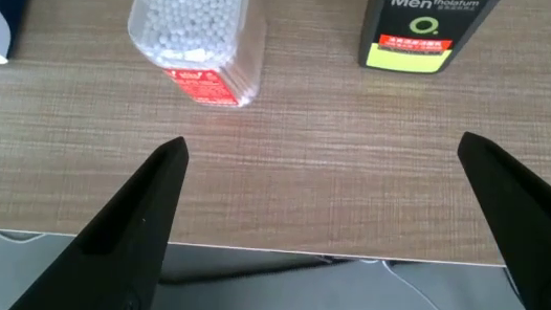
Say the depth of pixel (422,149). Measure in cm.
Roughly 23.8 centimetres.
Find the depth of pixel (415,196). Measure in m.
Roughly 0.232 metres.
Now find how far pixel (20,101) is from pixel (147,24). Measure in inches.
Roughly 6.1 inches.
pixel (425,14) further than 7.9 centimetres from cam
Yes.
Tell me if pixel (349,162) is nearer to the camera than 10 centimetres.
No.
